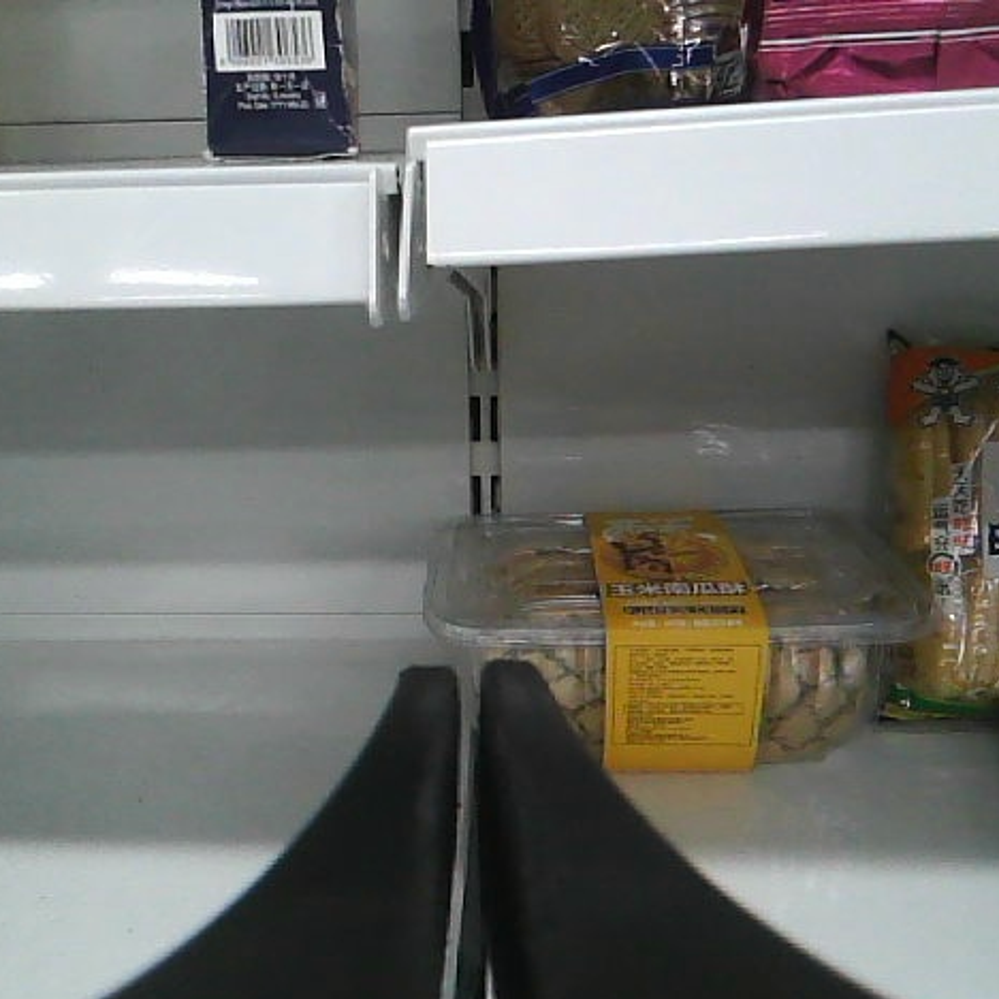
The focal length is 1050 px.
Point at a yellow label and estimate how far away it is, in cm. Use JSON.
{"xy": [679, 639], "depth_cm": 49.1}
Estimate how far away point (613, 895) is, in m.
0.07
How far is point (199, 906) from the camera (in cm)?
46.5
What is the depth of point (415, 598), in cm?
67.4
